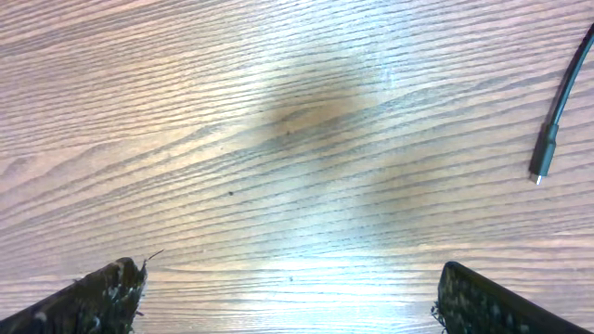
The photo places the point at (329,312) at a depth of 10.4 in.
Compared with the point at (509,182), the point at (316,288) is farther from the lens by 1.8 in.
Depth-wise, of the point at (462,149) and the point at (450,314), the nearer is the point at (450,314).
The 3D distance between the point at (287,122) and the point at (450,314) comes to 6.5 in.
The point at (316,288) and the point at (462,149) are 6.3 in apart.
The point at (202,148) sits 9.5 in from the camera.
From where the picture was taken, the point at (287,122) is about 8.9 in away.
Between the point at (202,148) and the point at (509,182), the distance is 9.1 in.
